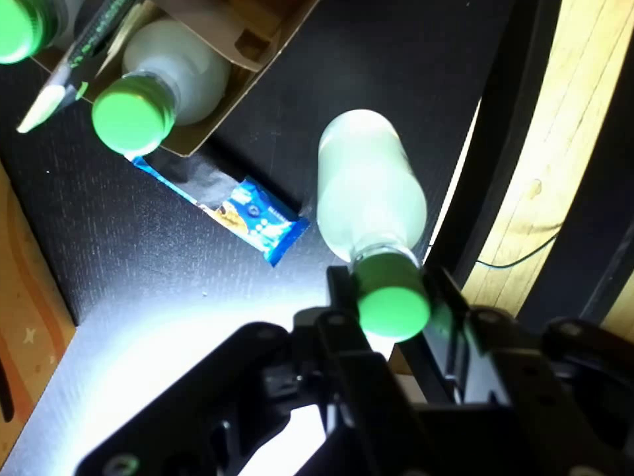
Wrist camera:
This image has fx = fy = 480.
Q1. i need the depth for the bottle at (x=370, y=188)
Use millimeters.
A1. Roughly 189 mm from the viewpoint.

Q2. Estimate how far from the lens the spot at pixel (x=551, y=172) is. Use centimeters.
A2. Estimated at 120.0 cm.

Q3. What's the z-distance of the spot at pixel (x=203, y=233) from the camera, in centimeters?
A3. Maybe 38.8 cm.

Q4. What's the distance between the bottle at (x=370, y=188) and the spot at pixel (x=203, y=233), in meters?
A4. Best guess: 0.229 m.

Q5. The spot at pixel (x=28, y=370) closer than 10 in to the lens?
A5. No

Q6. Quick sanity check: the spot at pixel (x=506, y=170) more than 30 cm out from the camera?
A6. Yes

